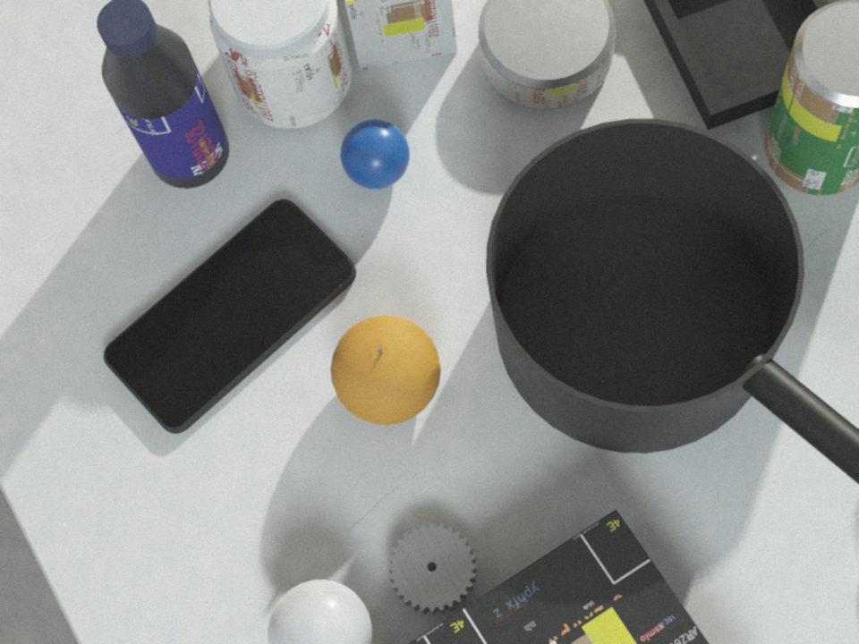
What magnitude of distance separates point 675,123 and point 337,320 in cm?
23.4

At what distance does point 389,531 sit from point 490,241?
7.08 inches

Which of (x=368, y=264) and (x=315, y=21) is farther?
(x=368, y=264)

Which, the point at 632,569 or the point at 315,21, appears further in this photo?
the point at 315,21

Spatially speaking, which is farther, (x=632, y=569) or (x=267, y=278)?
(x=267, y=278)

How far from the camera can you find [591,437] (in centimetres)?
85.1

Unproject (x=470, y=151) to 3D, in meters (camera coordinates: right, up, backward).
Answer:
(0.026, 0.107, -0.938)

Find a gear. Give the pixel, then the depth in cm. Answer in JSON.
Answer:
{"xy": [426, 556], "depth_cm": 83.9}

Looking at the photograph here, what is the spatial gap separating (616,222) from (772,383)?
177 mm

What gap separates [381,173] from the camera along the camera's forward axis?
0.902 m

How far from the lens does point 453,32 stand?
93.9cm

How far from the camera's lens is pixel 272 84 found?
0.892 meters

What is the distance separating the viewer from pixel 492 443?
87.4 centimetres

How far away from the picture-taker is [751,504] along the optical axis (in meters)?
0.851

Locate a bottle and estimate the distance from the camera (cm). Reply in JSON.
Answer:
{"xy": [161, 96], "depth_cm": 83.7}

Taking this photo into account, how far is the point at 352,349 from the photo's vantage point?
0.841 meters

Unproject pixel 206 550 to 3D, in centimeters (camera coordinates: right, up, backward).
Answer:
(-12.9, -13.2, -86.5)

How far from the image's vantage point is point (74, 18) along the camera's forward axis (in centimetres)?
99.2

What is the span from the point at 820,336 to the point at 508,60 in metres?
0.251
